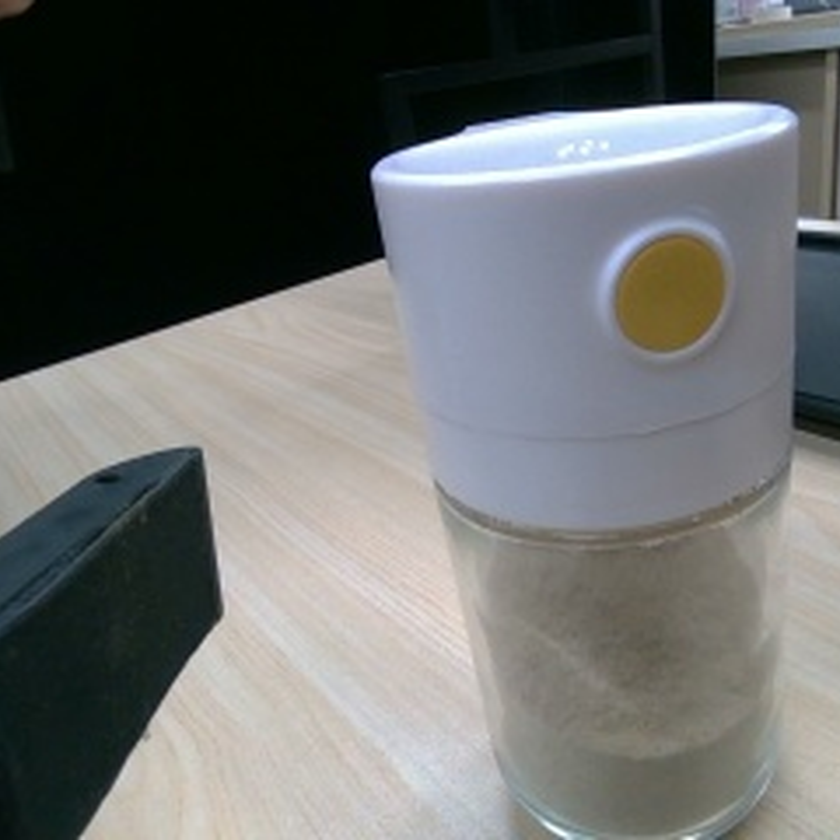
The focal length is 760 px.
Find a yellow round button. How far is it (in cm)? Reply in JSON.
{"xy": [673, 281], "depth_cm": 8.4}
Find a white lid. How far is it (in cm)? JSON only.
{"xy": [589, 229], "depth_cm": 8.1}
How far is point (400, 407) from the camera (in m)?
0.33
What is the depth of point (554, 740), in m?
0.12
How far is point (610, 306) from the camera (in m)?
0.09
